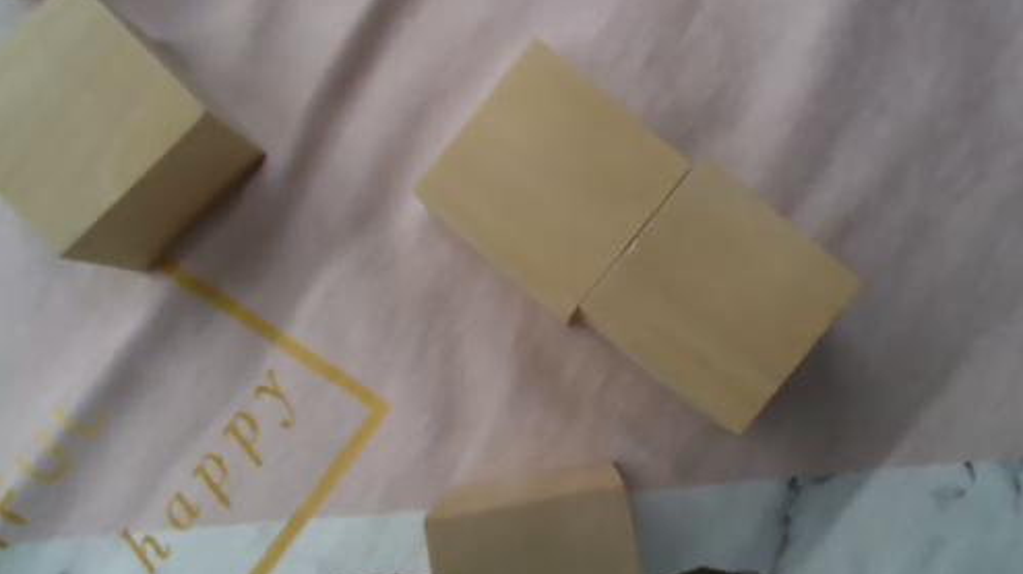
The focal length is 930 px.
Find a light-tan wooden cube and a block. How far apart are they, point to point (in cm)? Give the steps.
Light-tan wooden cube: at (530, 535), depth ≈ 26.7 cm
Block: at (71, 118), depth ≈ 27.2 cm
Offset in the image plane ≈ 17.9 cm
Depth offset = 27.2 - 26.7 = 0.5 cm
Straight-line distance = sqrt(offset in the image plane^2 + depth offset^2) = sqrt(17.9^2 + 0.5^2) = 17.9 cm
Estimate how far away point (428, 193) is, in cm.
27.4
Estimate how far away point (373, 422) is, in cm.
32.6
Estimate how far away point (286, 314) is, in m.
0.326
